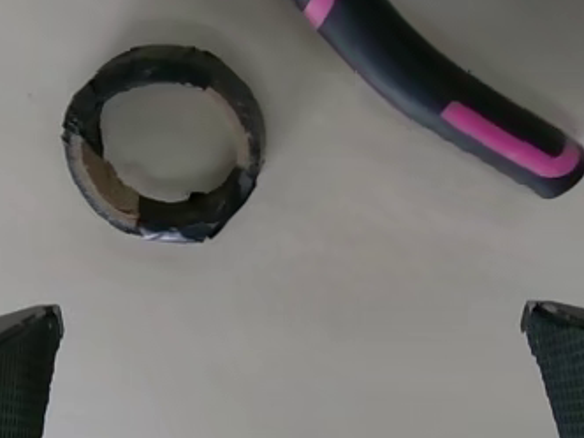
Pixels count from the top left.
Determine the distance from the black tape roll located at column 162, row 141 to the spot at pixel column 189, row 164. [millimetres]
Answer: 8 millimetres
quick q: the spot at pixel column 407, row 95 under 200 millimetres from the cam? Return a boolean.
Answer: true
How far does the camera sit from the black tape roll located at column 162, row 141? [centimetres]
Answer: 15 centimetres
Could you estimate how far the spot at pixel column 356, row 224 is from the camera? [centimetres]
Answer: 16 centimetres
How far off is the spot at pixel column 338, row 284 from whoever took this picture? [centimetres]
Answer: 16 centimetres
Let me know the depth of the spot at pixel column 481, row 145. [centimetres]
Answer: 14 centimetres
